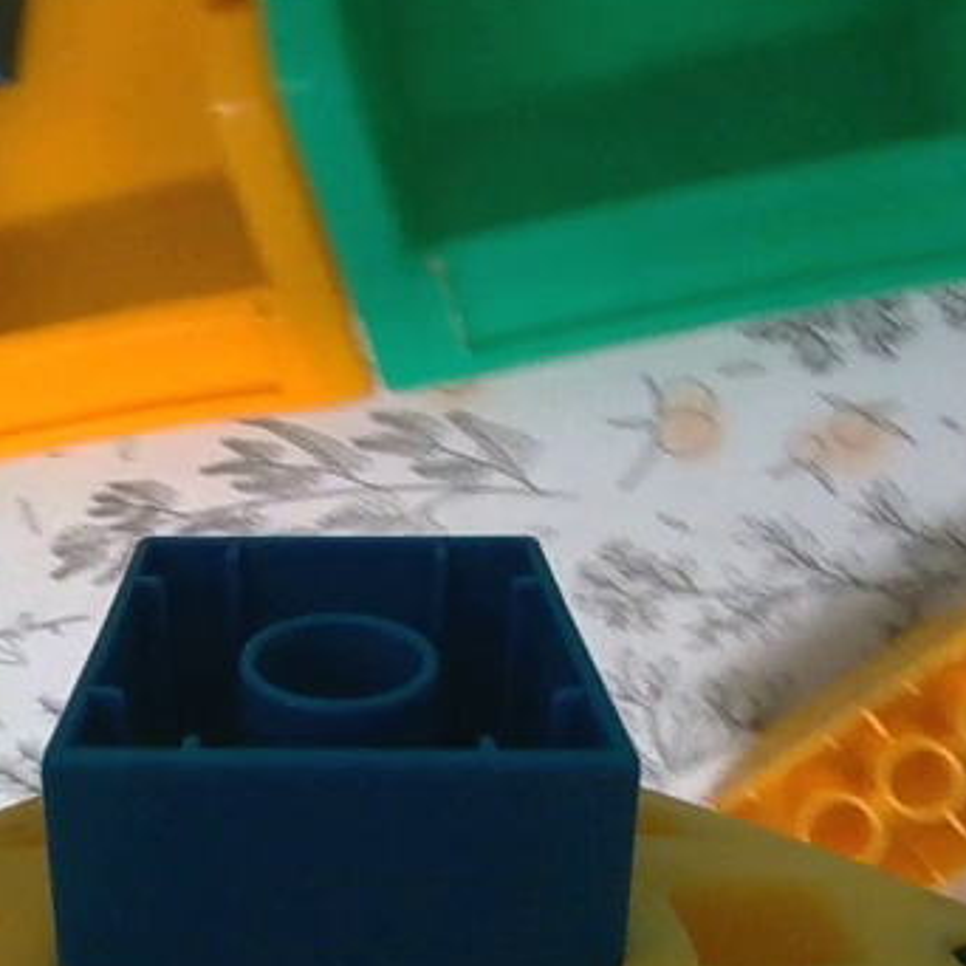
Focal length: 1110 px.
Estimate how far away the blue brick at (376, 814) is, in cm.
5.7
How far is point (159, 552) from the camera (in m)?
0.082
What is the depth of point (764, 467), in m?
0.212
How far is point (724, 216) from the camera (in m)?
0.172
